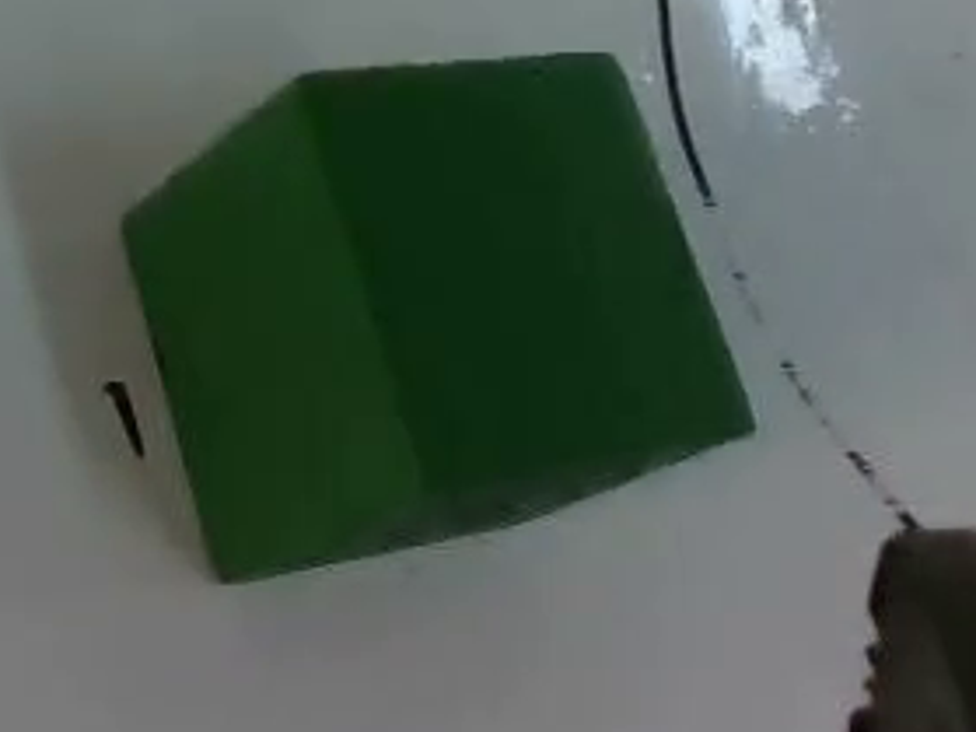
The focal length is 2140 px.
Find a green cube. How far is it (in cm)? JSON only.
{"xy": [435, 309], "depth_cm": 23.5}
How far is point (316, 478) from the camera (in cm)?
24.3
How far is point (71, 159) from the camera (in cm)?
28.8
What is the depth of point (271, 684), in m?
0.269
